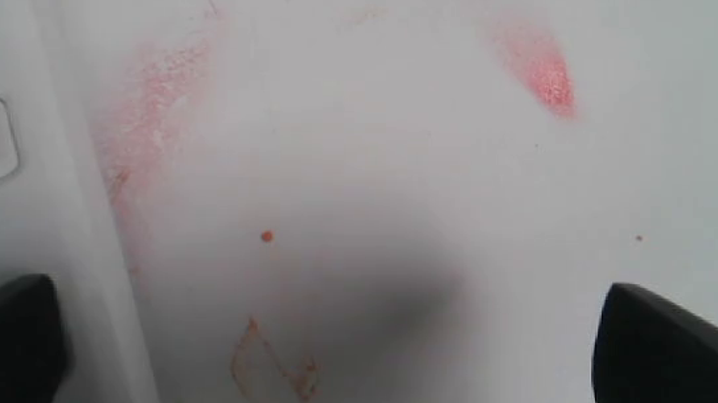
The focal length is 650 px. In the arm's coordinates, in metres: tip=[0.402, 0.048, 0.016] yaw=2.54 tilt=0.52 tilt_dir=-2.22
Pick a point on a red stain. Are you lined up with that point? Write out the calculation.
Red stain: pixel (529, 52)
Where the gripper would land: (320, 352)
Offset right in the picture ≈ 0.052 m
Offset up in the picture ≈ 0.074 m
Picture right, in the arm's axes = (cos(yaw), sin(yaw)) = (cos(2.54), sin(2.54)) = (-0.824, 0.566)
Picture up, in the arm's axes = (-sin(yaw), cos(yaw)) = (-0.566, -0.824)
Move = offset right · picture right + offset up · picture up = 0.052 · (-0.824, 0.566) + 0.074 · (-0.566, -0.824) = (-0.085, -0.032) m
New position = tip + move = (0.402, 0.048) + (-0.085, -0.032) = (0.317, 0.016) m
Length of the move = √((-0.085)² + (-0.032)²) = 0.091 m
Lined up (within 0.02 m)? 0.091 ≥ 0.02, so no
